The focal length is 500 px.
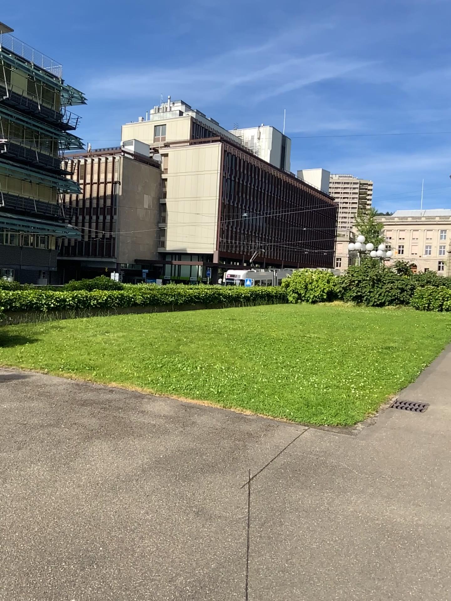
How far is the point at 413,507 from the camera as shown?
10.8 ft

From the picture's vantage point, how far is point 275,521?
305 centimetres

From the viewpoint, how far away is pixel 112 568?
250 cm

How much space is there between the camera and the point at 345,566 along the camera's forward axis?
8.56 ft

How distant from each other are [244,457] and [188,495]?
81 cm

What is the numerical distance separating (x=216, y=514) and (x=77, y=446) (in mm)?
1571

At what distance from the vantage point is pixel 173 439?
4.46m

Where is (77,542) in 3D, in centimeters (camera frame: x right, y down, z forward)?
(-80, 135, 271)

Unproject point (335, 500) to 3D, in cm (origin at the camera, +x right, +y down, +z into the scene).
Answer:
(75, 138, 336)

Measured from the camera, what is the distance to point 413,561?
8.72 feet

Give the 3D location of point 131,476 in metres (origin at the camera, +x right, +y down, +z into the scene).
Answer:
(-0.67, 1.31, 3.59)

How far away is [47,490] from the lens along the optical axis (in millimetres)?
3283

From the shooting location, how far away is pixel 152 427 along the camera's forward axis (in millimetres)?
4773

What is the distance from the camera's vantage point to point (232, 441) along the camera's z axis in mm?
4422
